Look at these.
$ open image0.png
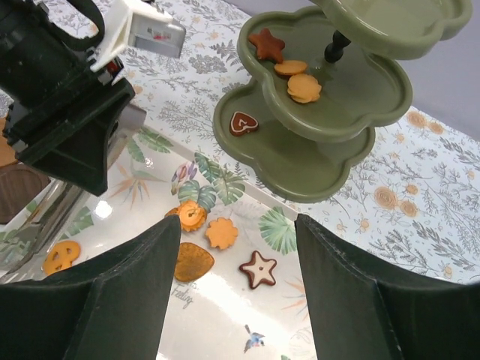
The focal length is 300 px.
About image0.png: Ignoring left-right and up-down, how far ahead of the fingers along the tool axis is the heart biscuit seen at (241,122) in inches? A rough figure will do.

About 12 inches along the axis.

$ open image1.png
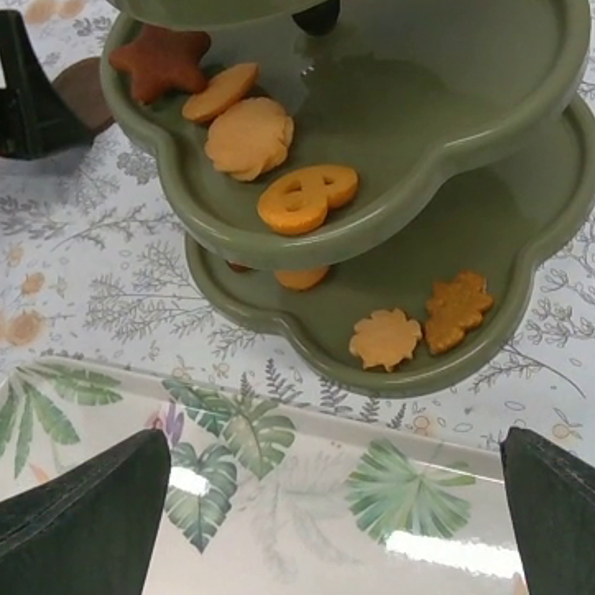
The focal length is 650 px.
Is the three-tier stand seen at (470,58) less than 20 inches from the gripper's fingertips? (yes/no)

yes

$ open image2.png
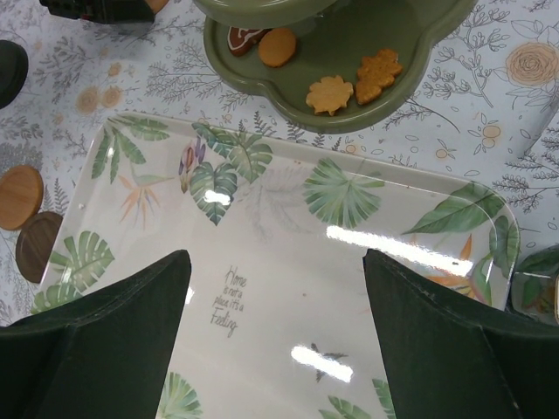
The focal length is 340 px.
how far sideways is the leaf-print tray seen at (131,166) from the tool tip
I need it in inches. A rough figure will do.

Maybe 7 inches to the left.

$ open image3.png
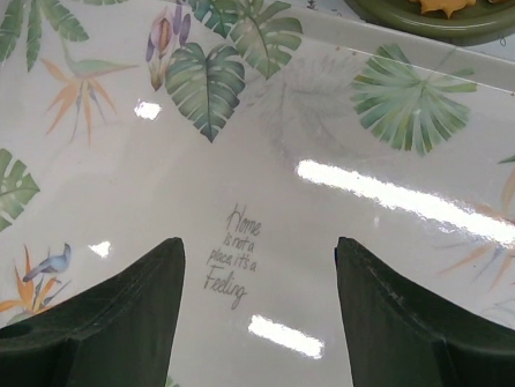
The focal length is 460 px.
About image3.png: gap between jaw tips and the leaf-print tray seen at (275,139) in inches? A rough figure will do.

Around 6 inches to the leaf-print tray seen at (275,139).

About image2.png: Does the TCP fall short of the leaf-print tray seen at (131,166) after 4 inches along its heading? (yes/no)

yes

